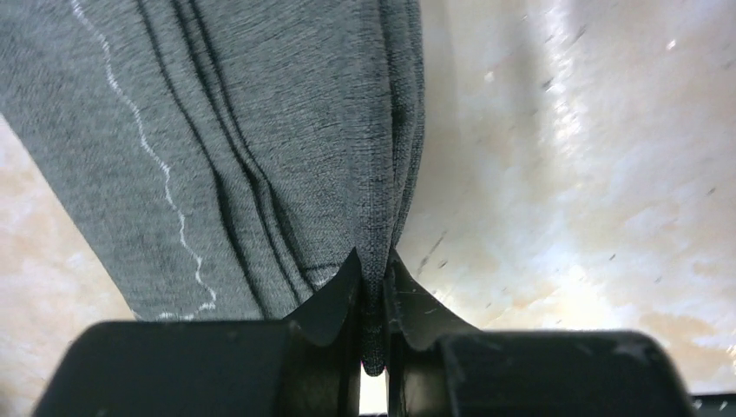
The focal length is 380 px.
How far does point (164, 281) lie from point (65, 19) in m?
0.11

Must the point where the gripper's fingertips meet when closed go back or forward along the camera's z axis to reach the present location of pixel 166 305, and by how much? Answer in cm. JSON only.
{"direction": "forward", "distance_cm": 3.6}

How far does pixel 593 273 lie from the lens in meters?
0.15

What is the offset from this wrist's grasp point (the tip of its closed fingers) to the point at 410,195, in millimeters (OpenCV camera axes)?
(14, -24, -5)

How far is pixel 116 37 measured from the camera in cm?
13.3

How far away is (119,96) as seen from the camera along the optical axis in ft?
0.47

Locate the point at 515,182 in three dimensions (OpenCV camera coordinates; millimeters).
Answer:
(53, -10, 139)

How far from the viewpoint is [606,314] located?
0.16 m

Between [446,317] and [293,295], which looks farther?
[293,295]

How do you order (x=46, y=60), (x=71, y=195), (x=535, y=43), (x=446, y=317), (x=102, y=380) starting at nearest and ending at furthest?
(x=102, y=380) < (x=446, y=317) < (x=535, y=43) < (x=46, y=60) < (x=71, y=195)

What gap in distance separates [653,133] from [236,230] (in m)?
0.16

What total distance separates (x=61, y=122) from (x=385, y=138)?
13.4 centimetres

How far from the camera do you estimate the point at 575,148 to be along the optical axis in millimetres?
131

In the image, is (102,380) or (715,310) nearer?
(102,380)

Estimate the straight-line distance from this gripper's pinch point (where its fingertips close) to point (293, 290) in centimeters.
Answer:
4.7

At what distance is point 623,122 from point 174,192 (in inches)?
6.80

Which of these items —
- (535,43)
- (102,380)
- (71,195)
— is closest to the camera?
(102,380)

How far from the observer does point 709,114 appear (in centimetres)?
12.1

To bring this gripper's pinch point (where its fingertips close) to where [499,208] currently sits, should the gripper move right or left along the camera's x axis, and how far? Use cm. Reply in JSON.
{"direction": "right", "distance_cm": 4.9}

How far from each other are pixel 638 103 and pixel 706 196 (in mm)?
46

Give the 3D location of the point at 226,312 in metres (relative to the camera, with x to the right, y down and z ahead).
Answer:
(-0.073, 0.051, 0.183)

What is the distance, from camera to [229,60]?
13.3cm

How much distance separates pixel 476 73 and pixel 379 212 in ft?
0.18

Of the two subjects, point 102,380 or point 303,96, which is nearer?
point 102,380

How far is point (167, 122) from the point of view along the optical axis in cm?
14.5

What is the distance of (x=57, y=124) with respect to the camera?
5.92 inches

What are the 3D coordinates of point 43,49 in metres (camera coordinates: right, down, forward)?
(-0.123, -0.059, 0.138)
